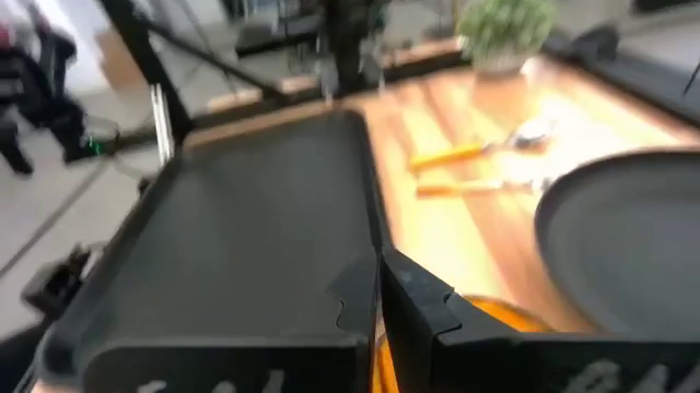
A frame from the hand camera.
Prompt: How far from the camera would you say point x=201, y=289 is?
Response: 36.8 centimetres.

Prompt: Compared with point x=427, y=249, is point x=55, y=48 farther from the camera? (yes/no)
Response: Yes.

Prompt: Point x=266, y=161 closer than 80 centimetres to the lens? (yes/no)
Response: Yes.

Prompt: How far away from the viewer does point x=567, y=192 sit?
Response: 33.8 centimetres.

